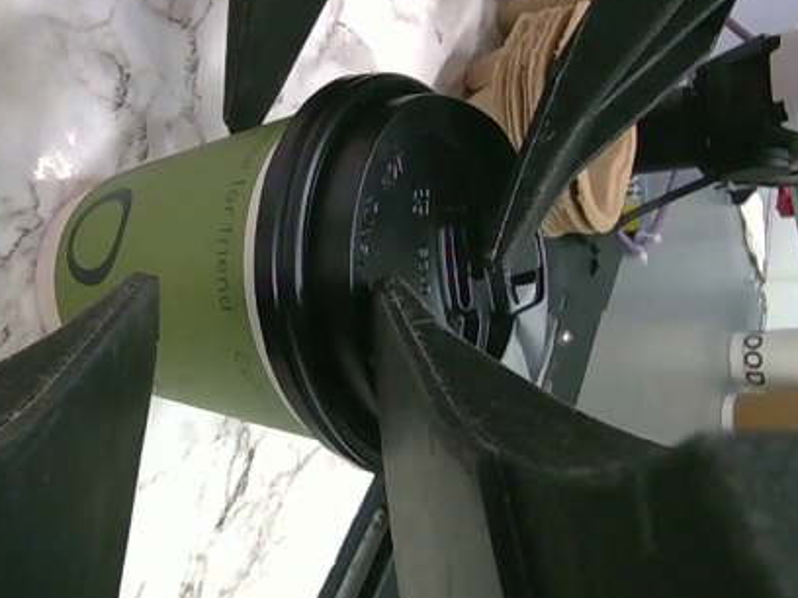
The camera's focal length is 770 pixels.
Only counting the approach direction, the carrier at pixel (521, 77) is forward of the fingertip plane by 0.194 m.
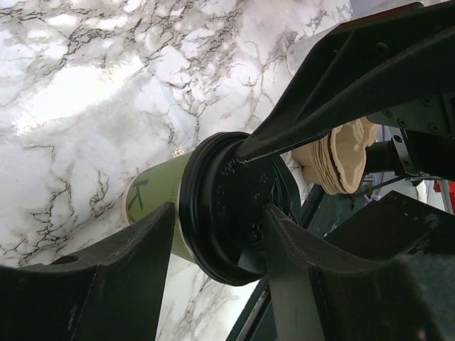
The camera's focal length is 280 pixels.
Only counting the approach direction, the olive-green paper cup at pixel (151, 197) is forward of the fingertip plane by 0.027 m.
